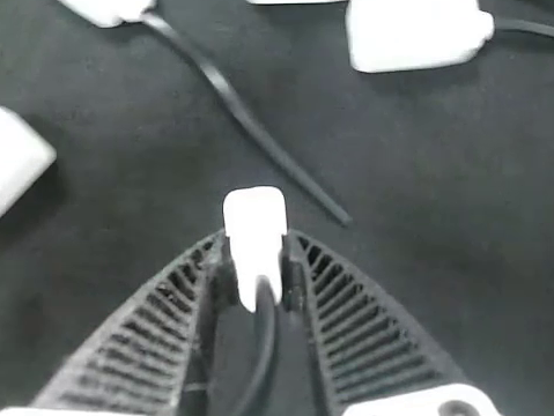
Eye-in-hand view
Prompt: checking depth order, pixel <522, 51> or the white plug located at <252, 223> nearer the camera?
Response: the white plug located at <252, 223>

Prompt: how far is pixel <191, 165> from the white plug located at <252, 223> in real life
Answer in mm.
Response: approximately 97 millimetres

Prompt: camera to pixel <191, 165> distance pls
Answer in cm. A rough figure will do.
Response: approximately 22 centimetres

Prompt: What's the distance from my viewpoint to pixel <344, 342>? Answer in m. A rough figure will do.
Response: approximately 0.09 metres

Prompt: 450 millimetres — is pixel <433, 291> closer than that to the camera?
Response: yes

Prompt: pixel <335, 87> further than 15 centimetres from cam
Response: yes

